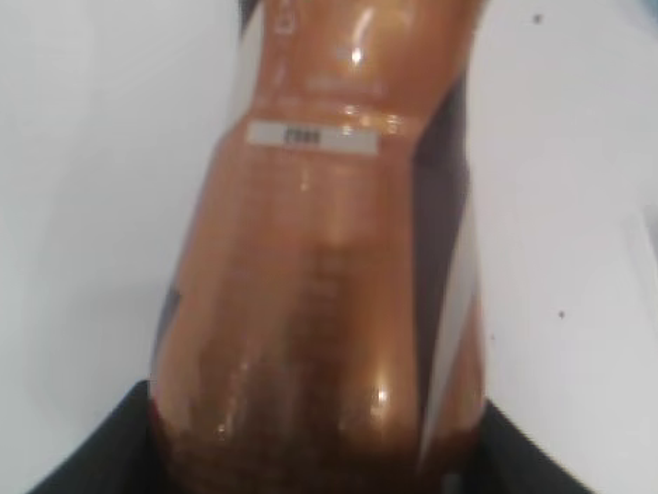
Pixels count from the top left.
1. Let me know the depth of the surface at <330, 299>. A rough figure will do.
85 millimetres.
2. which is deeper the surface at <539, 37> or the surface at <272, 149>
Looks like the surface at <539, 37>.
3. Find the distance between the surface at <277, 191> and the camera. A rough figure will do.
The camera is 87 millimetres from the surface at <277, 191>.
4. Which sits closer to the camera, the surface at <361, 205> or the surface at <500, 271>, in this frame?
Closer: the surface at <361, 205>
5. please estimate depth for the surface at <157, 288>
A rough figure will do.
139 millimetres, roughly.
